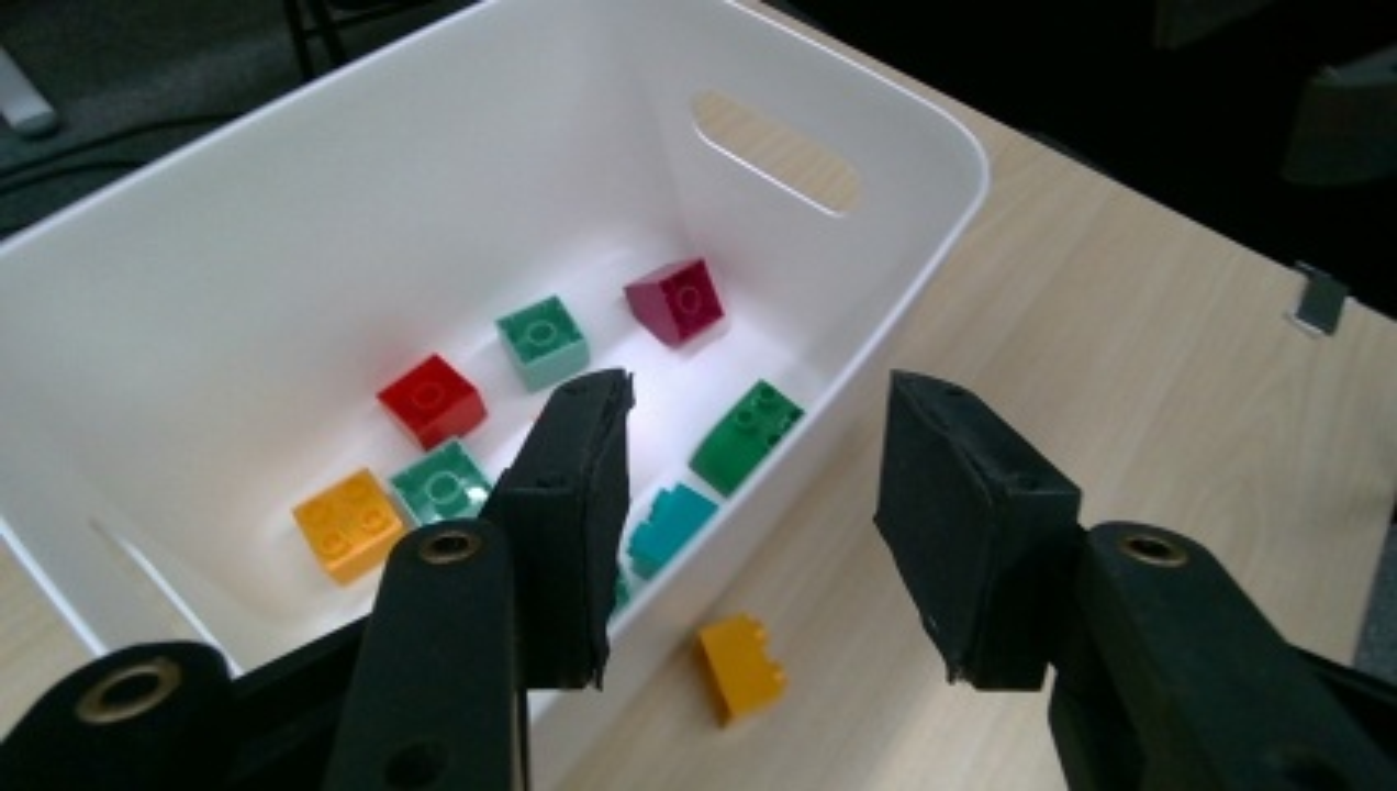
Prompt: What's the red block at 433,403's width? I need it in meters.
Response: About 0.030 m

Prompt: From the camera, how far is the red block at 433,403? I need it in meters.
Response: About 0.309 m

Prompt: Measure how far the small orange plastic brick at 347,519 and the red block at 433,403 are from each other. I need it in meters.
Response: About 0.060 m

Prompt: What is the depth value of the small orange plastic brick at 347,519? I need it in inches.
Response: About 10.7 in

